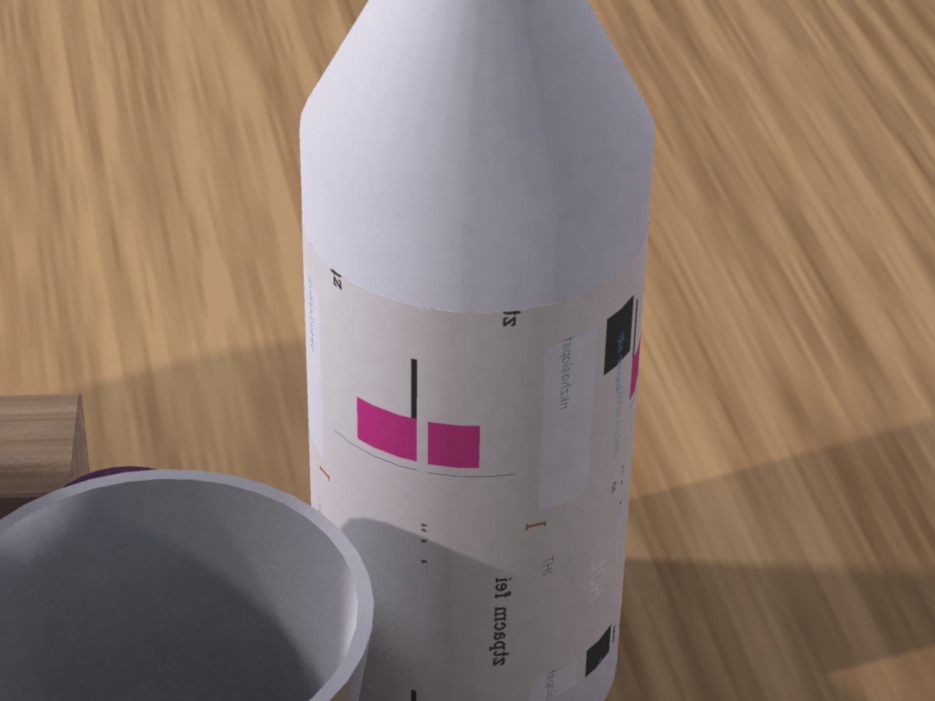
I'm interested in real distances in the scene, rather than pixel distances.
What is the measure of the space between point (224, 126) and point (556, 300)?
0.30 meters

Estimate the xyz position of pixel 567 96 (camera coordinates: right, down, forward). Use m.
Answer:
(0.019, -0.047, 0.445)

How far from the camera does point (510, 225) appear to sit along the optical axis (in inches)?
17.50

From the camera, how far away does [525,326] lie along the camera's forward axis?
45.9cm

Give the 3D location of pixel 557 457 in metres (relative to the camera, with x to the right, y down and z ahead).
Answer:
(0.018, 0.022, 0.483)

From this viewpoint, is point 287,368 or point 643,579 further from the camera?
point 287,368

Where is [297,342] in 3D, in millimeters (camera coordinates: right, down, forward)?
(-46, -2, 653)

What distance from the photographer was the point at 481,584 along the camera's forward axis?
49.8cm

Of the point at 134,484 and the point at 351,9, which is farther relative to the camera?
the point at 351,9

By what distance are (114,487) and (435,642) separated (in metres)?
0.08

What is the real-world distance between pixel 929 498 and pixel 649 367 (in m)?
0.09

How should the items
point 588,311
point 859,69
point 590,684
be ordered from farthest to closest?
point 859,69 > point 590,684 > point 588,311

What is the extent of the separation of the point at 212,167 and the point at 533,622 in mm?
259

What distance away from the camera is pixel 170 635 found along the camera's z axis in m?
0.49

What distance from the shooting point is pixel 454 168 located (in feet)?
1.45

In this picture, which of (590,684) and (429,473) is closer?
(429,473)

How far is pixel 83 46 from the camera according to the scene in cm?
78.0

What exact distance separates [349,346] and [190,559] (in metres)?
0.06

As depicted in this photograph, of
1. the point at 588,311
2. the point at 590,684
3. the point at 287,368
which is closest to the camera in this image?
the point at 588,311

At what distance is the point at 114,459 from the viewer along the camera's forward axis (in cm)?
61.2

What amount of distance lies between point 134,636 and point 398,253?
0.339 feet

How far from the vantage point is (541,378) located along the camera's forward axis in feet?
1.54

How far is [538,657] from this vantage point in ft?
1.69
